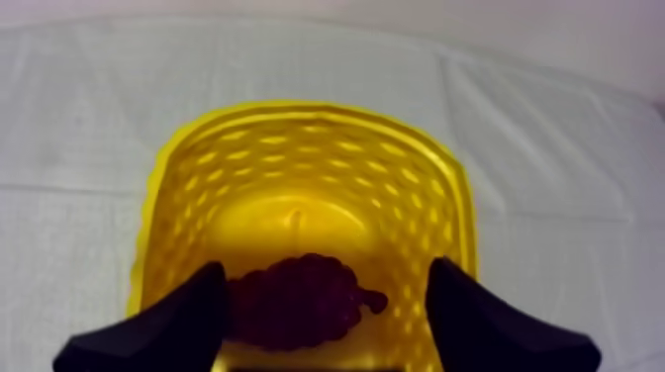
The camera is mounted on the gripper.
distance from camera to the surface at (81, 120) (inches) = 11.4
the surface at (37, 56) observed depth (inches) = 11.9
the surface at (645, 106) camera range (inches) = 18.9
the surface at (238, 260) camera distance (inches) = 10.8
